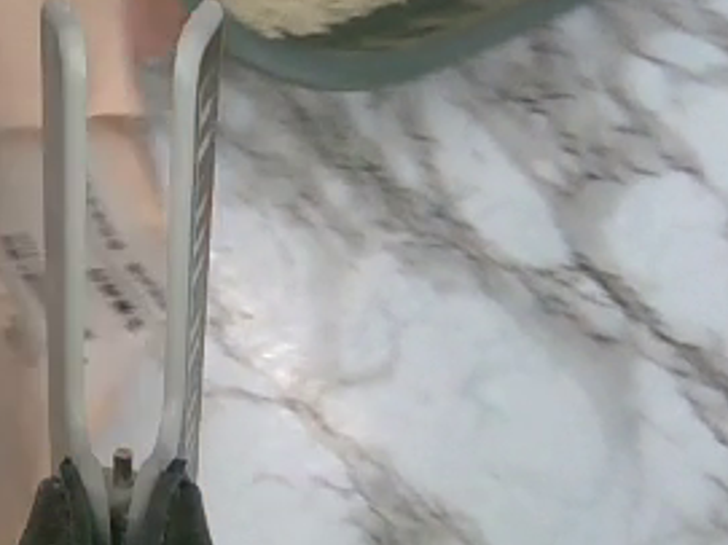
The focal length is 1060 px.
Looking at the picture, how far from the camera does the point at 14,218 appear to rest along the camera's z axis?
224mm

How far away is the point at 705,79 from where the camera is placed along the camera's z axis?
386 millimetres

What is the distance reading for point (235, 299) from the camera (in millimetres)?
335

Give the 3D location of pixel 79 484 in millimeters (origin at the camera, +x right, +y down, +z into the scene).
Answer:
(-37, 27, 132)

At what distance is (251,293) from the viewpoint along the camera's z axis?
1.107ft

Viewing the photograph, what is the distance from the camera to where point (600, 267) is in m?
0.379

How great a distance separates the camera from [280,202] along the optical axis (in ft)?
1.110

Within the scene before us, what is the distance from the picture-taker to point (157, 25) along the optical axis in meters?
0.249

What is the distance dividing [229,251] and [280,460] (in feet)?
0.234

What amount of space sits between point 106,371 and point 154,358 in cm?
1.2

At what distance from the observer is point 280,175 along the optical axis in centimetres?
33.8

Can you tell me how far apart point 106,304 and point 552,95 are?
0.621 ft

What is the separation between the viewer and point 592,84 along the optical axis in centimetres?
37.2

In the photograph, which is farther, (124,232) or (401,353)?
(401,353)

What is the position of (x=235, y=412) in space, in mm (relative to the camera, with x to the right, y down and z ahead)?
(-42, 45, 339)

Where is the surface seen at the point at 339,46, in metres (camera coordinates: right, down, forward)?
(-0.007, -0.059, 0.287)

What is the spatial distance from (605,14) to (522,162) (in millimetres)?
55

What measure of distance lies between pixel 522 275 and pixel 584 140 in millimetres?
49

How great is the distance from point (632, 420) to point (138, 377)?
0.690 feet
